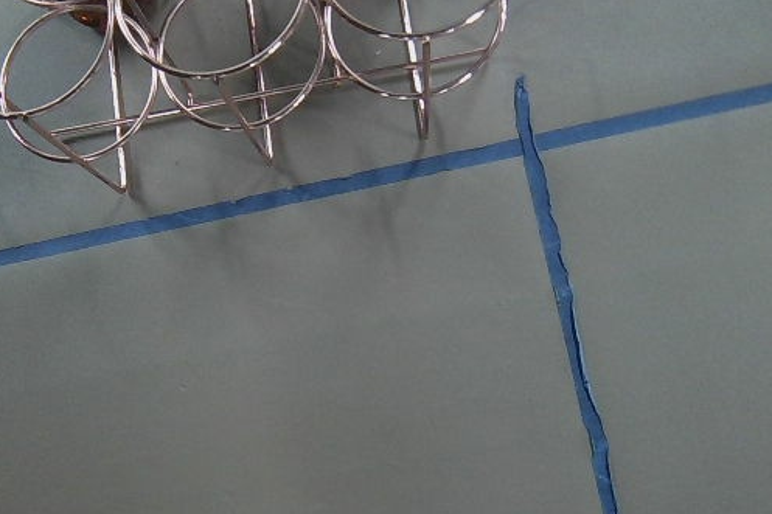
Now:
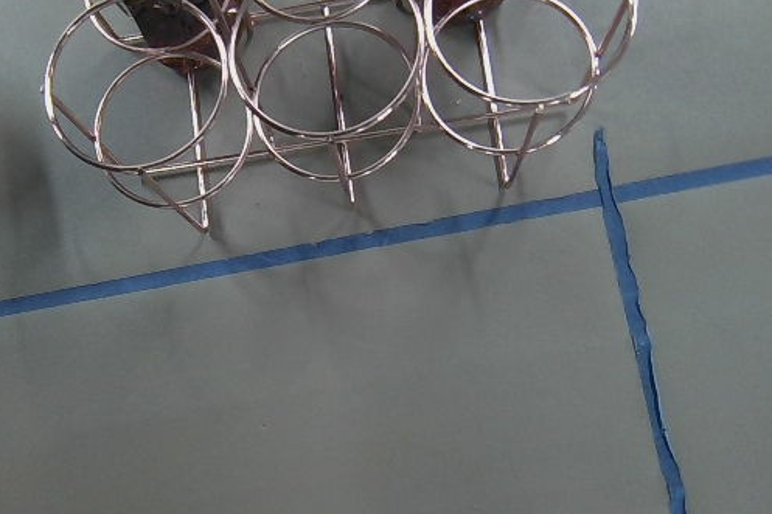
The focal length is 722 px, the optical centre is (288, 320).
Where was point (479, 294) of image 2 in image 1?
[398, 248]
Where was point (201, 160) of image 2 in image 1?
[119, 119]
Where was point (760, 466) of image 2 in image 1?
[685, 417]
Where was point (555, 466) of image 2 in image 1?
[475, 422]
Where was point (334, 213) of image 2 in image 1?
[253, 170]
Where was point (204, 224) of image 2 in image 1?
[122, 184]
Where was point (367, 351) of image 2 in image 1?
[286, 309]
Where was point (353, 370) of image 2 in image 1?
[272, 328]
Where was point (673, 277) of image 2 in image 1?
[595, 225]
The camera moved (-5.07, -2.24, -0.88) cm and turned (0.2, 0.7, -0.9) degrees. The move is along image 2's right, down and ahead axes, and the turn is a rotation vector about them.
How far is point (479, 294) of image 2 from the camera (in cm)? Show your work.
Same point in image 1: (398, 248)
Lens distortion: small
Without the rotation = (398, 248) rotated by (-0.2, -0.7, 0.9) degrees = (390, 252)
Shift in x = 390 - 479 = -89 px
Pixels from centre = 390 - 288 = 102 px
Depth = (focal length × move right - pixels from centre × move ahead) / shift = (722 × (-5.07) - 102 × (-0.88)) / (-89) = (-3660.54 - (-89.76)) / (-89) = -3570.78 / (-89) = 40.1 cm
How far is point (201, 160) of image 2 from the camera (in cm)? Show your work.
Same point in image 1: (119, 119)
Lens distortion: small
Without the rotation = (119, 119) rotated by (-0.2, -0.7, 0.9) degrees = (113, 118)
Shift in x = 113 - 201 = -88 px
Pixels from centre = 113 - 288 = -175 px
Depth = (focal length × move right - pixels from centre × move ahead) / shift = (722 × (-5.07) - (-175) × (-0.88)) / (-88) = (-3660.54 - 154) / (-88) = -3814.54 / (-88) = 43.3 cm
